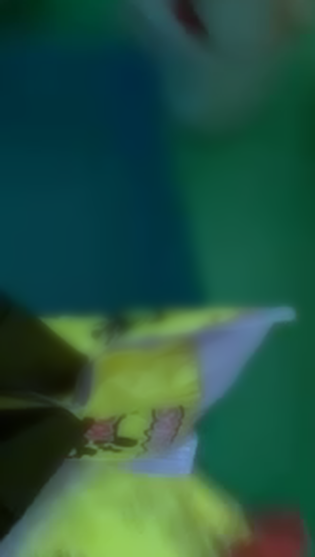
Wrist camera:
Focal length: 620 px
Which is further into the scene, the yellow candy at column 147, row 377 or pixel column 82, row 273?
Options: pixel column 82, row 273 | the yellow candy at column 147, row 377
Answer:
pixel column 82, row 273
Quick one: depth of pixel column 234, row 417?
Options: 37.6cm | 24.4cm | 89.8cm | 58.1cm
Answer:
24.4cm
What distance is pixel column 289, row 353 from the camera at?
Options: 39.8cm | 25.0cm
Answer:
25.0cm
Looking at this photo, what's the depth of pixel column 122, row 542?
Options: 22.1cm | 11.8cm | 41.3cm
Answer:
22.1cm
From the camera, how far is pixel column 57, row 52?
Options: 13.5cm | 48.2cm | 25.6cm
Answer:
25.6cm
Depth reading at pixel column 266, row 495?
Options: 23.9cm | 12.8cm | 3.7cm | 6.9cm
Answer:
23.9cm
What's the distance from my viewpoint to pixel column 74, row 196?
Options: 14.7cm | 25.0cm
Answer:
25.0cm
